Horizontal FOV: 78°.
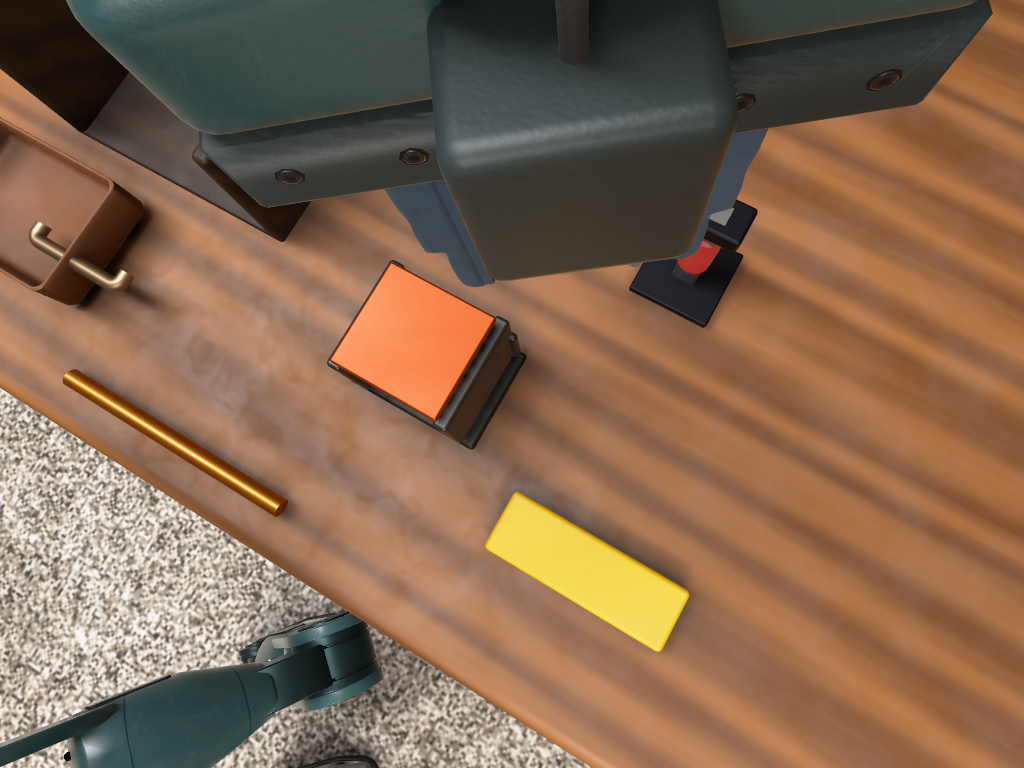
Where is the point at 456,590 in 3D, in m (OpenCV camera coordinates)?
(-0.043, 0.161, 0.491)

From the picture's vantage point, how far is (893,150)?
0.54m

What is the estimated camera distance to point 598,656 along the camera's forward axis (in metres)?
0.47

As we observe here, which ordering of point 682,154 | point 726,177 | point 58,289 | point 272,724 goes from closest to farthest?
point 682,154 < point 726,177 < point 58,289 < point 272,724

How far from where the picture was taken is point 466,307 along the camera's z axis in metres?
0.43

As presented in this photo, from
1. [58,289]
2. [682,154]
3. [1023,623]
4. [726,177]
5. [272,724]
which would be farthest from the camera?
[272,724]

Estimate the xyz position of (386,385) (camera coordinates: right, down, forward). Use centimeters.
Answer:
(-8.4, 0.1, 42.4)

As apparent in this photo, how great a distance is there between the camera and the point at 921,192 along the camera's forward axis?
529mm

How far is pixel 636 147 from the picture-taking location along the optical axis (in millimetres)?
65

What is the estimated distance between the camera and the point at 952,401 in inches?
19.46

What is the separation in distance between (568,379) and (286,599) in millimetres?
984

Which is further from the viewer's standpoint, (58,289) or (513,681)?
(58,289)

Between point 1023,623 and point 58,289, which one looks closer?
point 1023,623

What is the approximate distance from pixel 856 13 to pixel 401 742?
1.35m

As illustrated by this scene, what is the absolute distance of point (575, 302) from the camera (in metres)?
0.53

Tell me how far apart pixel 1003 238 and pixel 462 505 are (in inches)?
19.36

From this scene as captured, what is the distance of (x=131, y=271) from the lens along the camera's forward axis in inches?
22.10

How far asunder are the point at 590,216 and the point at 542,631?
45.4 centimetres

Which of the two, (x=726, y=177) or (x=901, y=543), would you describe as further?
(x=901, y=543)

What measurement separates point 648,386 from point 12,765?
1.49 metres

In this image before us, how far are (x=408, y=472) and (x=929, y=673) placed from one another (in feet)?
1.36

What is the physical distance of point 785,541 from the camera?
48.2 centimetres

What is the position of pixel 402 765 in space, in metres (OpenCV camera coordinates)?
(-0.205, 0.713, 1.179)
